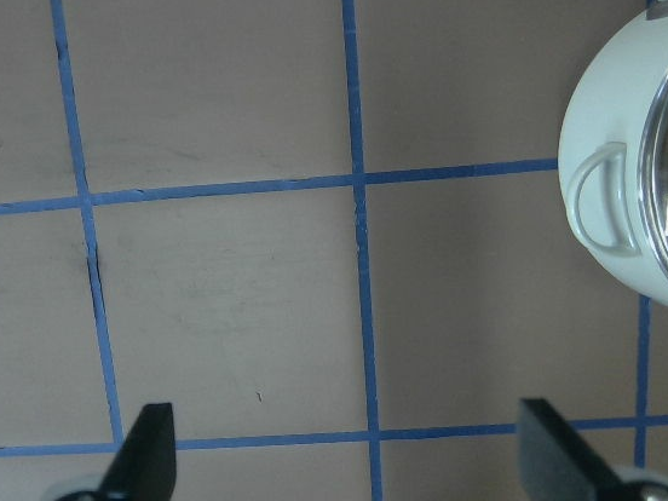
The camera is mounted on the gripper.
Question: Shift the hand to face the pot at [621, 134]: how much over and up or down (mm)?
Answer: Right: 191 millimetres and up: 86 millimetres.

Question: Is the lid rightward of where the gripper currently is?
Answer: Yes.

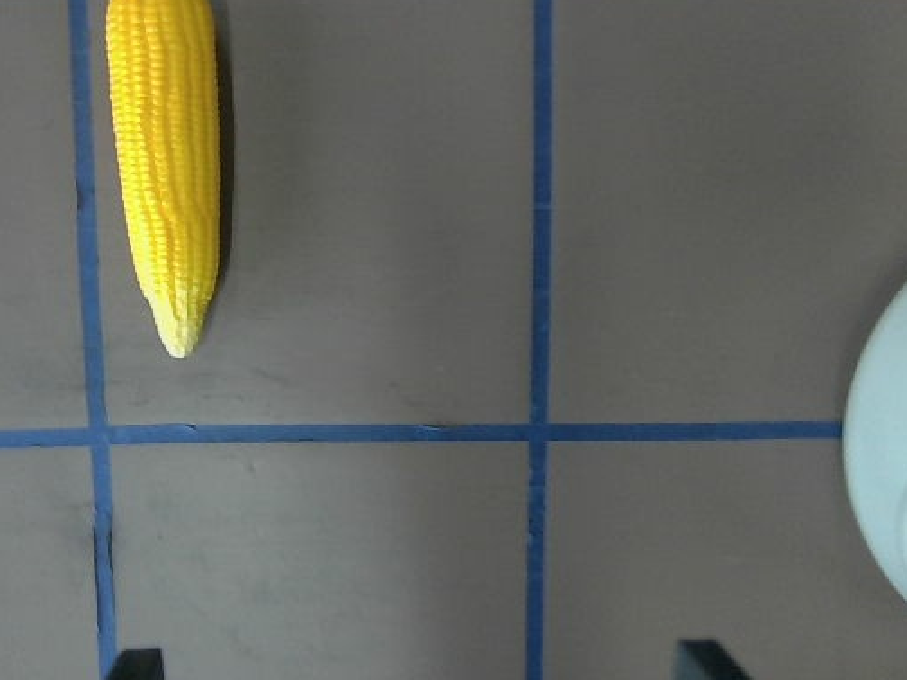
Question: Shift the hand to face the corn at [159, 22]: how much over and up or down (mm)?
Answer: Left: 100 millimetres and up: 193 millimetres.

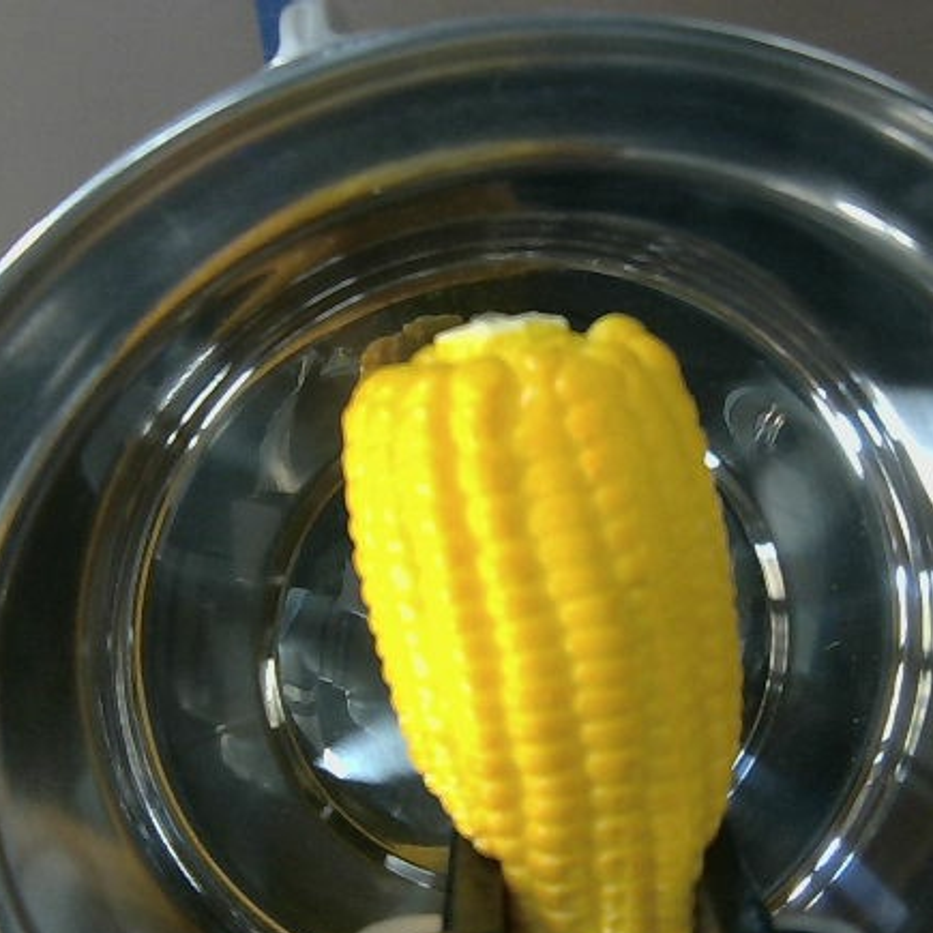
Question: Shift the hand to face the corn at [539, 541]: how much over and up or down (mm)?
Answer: Left: 9 millimetres and up: 59 millimetres.

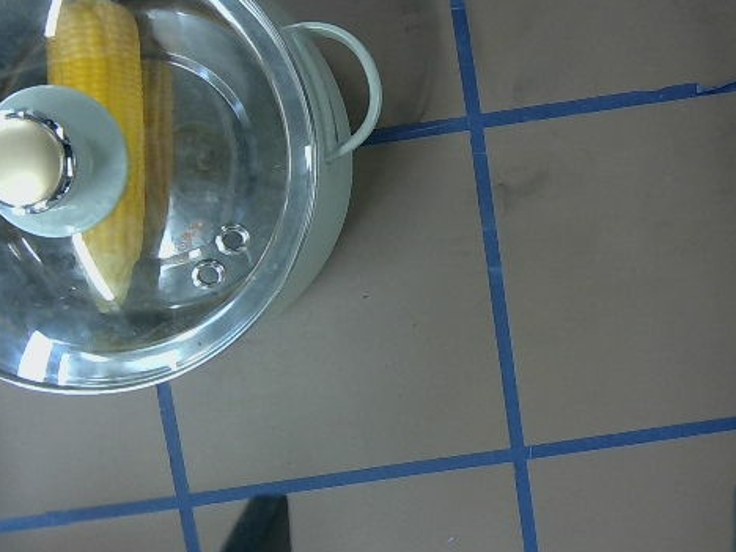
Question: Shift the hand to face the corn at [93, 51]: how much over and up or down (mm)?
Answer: Left: 210 millimetres and up: 137 millimetres.

